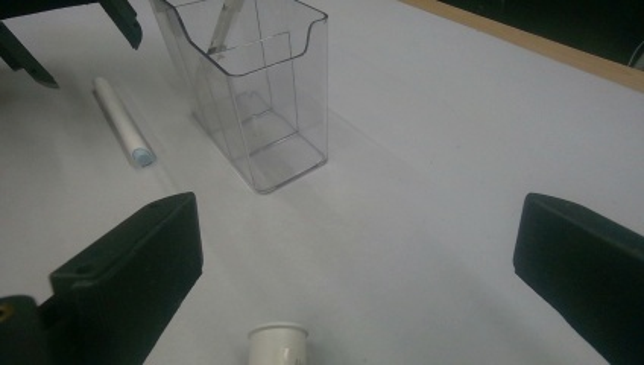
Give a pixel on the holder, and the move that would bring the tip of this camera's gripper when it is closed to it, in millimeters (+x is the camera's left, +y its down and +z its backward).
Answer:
[266, 98], offset (38, -51, -64)

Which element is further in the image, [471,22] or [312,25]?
[471,22]

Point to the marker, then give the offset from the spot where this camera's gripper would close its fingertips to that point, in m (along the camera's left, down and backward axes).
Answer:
(120,120), offset (0.172, -0.056, -0.155)

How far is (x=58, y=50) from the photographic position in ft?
1.229

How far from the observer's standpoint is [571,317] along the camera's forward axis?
7.2 centimetres

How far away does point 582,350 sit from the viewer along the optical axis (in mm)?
153

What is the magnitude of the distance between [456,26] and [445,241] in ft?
1.112

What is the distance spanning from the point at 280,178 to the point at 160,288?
0.164 metres

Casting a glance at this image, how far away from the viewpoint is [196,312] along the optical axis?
166mm

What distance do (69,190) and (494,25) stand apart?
533 millimetres

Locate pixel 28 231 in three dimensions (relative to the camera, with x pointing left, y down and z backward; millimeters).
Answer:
(180, 31, -201)

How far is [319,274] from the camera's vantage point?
0.596ft

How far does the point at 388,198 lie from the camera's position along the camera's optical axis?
0.720 feet

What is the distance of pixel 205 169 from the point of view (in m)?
0.239

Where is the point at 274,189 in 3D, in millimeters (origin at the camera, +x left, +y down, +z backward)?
(32, 5, -226)

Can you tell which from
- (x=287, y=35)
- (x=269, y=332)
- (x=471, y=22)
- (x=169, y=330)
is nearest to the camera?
(x=269, y=332)

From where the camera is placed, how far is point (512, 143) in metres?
0.258

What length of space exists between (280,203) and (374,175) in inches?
2.73

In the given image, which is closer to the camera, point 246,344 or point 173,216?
point 173,216
